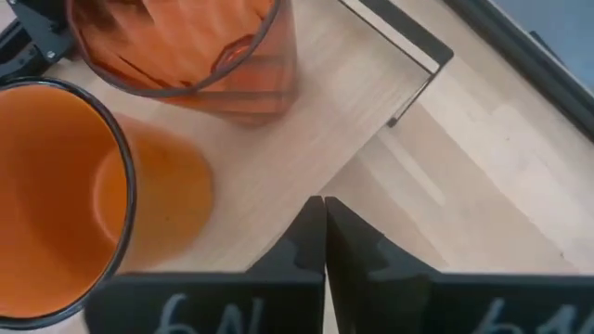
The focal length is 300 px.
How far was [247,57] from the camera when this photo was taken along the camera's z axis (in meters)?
0.102

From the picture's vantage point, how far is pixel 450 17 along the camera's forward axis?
1.131 feet

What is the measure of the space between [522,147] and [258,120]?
29.0 cm

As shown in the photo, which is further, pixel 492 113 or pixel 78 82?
pixel 78 82

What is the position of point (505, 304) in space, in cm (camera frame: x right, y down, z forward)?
(2.5, 1.7, 3.6)

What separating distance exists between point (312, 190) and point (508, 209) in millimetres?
240

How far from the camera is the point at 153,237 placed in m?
0.136

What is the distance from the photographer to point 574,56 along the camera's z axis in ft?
1.016

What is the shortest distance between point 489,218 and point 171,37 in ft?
1.107

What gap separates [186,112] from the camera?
0.226m

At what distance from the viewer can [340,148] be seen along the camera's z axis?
0.205m

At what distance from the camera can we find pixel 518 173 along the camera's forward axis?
12.51 inches

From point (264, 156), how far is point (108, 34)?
114mm

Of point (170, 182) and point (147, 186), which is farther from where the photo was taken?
point (170, 182)

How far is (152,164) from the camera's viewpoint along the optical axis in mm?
132

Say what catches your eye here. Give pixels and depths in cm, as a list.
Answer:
- orange mug (56,194): 18.5 cm
- tumbler (186,46): 18.3 cm

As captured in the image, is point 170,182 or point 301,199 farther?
point 301,199

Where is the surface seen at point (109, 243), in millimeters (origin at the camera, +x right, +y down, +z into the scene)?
(-126, 52, 202)
